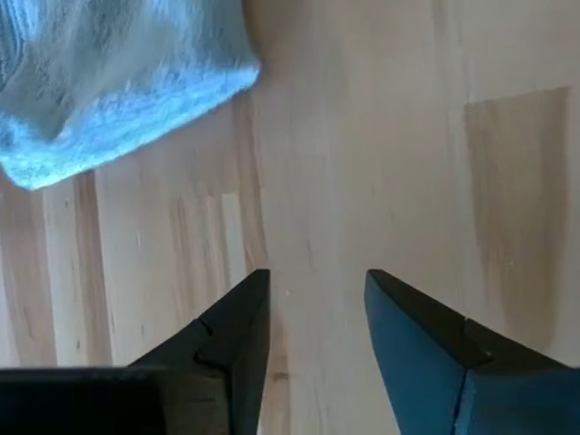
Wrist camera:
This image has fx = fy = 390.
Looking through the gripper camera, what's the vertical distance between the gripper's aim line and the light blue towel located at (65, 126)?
Up by 36 millimetres
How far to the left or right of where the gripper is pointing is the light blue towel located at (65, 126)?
Left by 111 millimetres
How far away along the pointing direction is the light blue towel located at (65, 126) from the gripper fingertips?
Approximately 83 millimetres
